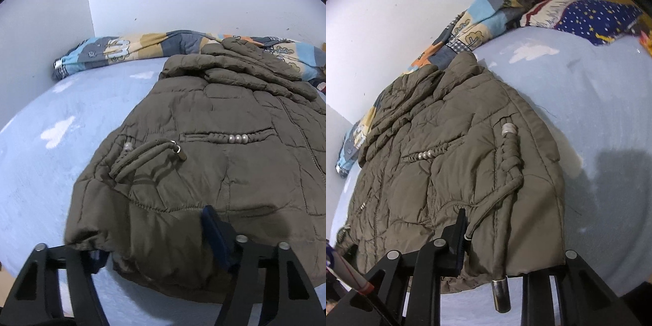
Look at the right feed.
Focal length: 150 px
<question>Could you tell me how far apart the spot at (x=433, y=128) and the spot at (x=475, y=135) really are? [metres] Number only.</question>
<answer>0.099</answer>
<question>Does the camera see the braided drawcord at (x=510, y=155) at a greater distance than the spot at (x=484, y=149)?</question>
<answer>no</answer>
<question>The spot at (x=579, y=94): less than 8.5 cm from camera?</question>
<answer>no</answer>
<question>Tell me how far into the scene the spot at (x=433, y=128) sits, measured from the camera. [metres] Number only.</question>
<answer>0.220</answer>
